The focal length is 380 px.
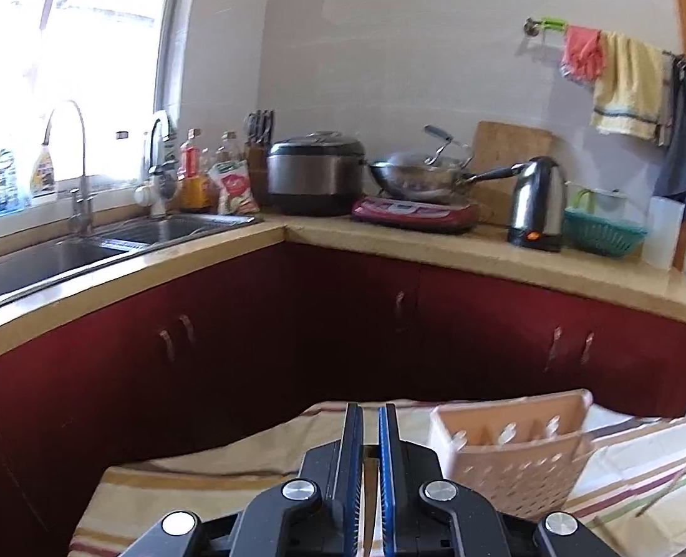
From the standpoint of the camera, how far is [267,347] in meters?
0.956

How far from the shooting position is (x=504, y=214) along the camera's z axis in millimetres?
1144

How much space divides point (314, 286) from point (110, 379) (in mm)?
548

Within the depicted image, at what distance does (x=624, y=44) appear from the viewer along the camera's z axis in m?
0.793

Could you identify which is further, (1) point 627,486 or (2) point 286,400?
(2) point 286,400

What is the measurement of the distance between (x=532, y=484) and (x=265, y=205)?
1.056 metres

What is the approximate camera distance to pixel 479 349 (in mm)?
798

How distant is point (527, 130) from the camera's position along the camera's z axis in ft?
3.597

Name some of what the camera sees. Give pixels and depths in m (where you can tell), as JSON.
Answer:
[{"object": "red-cabinet counter", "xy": [496, 256], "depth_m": 0.744}, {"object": "striped tablecloth", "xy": [683, 542]}, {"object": "beige perforated utensil holder", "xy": [515, 455], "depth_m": 0.272}, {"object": "wooden chopstick", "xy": [369, 523]}]

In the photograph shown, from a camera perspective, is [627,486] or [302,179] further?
[302,179]

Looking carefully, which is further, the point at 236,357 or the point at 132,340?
the point at 236,357

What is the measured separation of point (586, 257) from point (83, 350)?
3.575 ft

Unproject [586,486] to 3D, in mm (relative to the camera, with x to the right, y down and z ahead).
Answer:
(311, 261, 364)

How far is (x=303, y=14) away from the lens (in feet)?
4.490

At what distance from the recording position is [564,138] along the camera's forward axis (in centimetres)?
106.4

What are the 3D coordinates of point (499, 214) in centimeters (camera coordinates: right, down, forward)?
(49.6, -21.7, 115.3)

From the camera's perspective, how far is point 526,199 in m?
0.823

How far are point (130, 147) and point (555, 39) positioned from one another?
1473 mm
